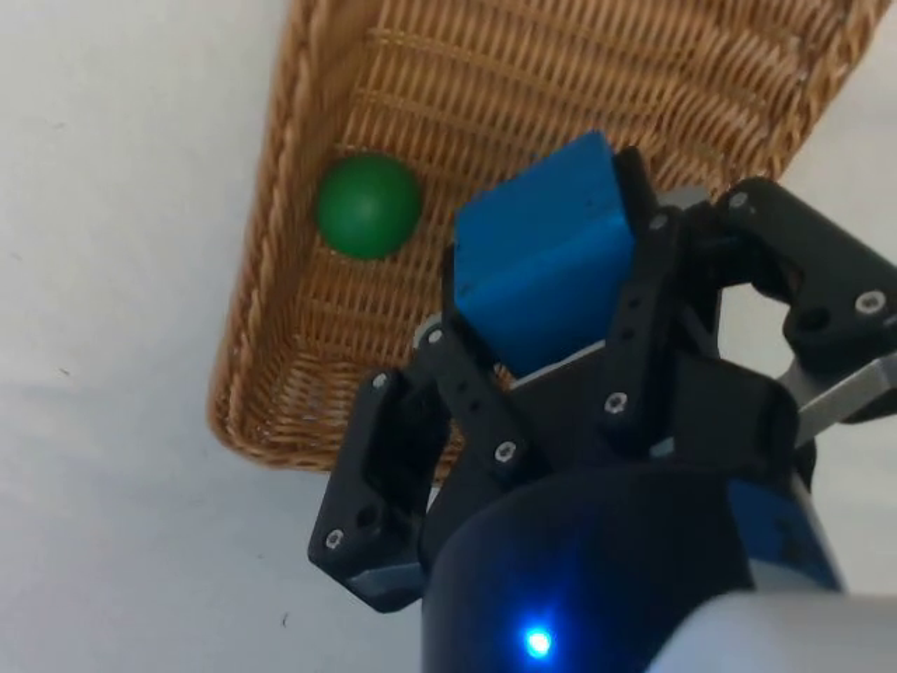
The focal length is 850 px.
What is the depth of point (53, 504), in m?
0.502
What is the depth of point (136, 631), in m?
0.591
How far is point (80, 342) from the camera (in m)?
0.428
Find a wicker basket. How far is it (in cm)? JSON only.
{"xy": [468, 90], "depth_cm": 34.5}
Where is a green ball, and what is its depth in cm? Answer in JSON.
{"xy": [369, 196], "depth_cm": 33.2}
